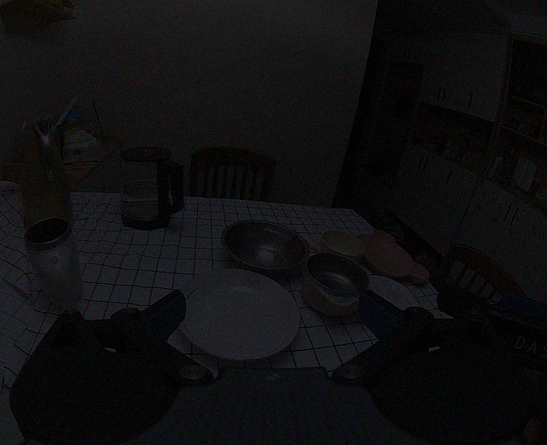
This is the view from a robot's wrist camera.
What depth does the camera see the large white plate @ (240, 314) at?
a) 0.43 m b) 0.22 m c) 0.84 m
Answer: a
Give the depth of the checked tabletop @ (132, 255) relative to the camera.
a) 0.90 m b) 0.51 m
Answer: b
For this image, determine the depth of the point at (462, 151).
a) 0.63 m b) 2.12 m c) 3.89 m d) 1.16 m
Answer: b
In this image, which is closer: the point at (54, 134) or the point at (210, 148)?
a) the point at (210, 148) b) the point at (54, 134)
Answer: b
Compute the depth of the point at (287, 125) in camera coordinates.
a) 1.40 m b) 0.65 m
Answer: a
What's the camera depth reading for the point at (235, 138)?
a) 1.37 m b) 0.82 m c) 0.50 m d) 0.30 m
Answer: a
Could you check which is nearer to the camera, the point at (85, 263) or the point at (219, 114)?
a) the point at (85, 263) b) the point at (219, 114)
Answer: a
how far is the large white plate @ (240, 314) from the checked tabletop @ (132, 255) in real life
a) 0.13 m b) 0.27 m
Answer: b
